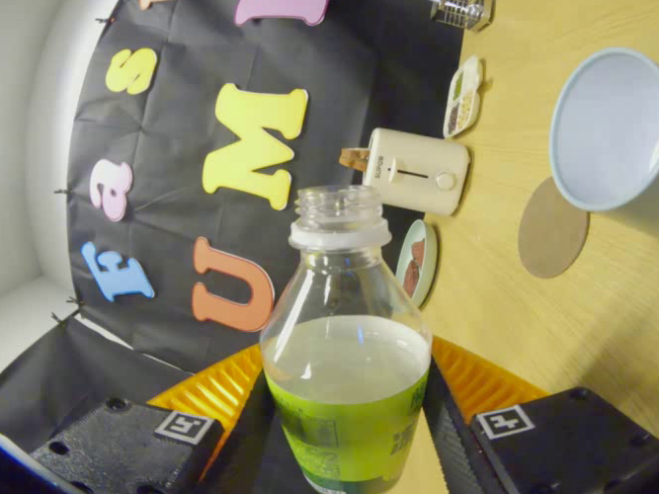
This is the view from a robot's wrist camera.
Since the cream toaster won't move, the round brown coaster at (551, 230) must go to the left in the image to meet it.
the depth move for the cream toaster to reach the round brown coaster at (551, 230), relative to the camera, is closer
